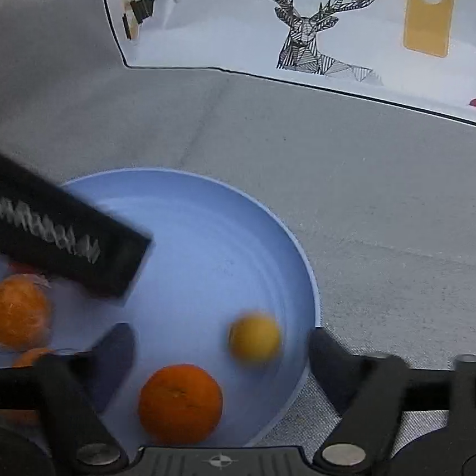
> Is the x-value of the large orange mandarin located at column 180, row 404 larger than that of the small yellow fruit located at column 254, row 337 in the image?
no
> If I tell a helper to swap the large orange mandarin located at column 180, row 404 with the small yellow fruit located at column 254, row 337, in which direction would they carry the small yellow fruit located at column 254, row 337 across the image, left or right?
left
